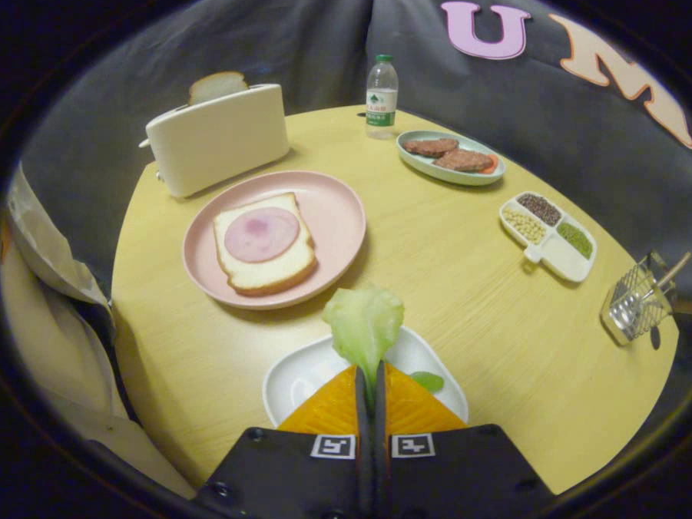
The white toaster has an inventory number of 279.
Compute the depth of the pink plate at column 336, row 212 in camera coordinates. The pink plate at column 336, row 212 sits about 0.296 m away.
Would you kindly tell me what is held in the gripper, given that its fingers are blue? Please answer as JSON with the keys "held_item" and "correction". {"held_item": "a pale green leaf that looks like lettuce", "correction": "The gripper's fingers are orange and black, not blue."}
Next, the distance between the round yellow table at column 453, row 289 and the white tray at column 294, row 381. They're about 0.185 m apart.
Length of the straight line joining the pink plate at column 336, row 212 and the white toaster at column 218, row 137? Close to 0.229 m.
Distance between pixel column 190, row 236 and pixel column 352, row 205 please It comes to 0.198 m.
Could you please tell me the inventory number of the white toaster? Inventory number 279.
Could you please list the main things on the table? On the table are a toaster with bread, a pink plate with a slice of bread and ham, a bottle, a dish of meat patties, a divided white dish, a small wire basket and a white dish.
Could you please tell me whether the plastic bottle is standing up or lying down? The plastic bottle is standing upright.
